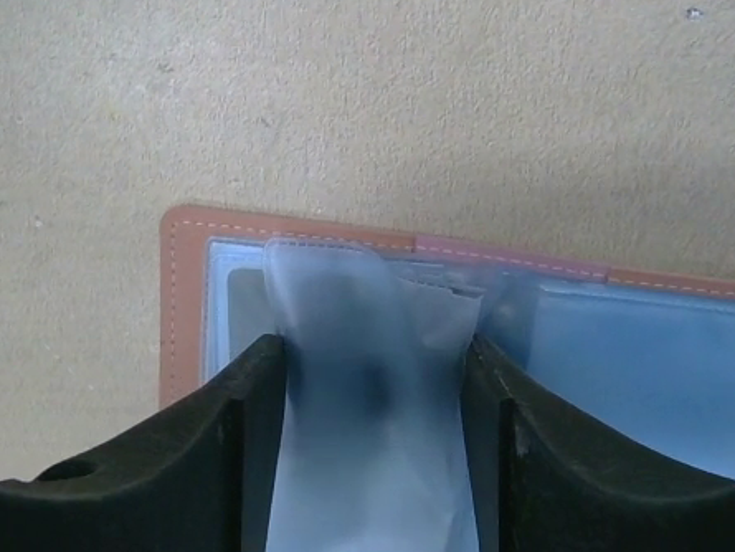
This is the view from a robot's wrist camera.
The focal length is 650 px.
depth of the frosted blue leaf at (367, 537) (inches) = 7
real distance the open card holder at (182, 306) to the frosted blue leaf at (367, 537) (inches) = 3
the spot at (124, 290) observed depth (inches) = 6
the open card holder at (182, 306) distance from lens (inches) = 6
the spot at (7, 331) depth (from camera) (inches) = 7
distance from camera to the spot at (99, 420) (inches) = 7
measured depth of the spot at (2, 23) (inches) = 6
